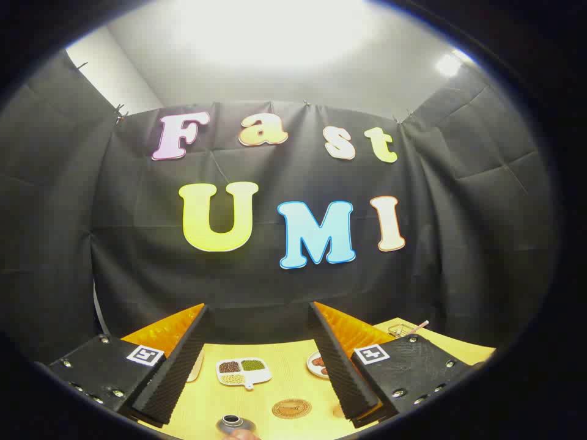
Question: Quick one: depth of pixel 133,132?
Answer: About 692 millimetres.

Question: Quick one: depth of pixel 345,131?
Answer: About 994 millimetres.

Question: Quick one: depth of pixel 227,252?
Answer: About 704 millimetres.

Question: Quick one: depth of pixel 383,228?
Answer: About 903 millimetres.

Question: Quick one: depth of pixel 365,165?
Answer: About 959 millimetres.

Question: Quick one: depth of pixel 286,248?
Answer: About 759 millimetres.

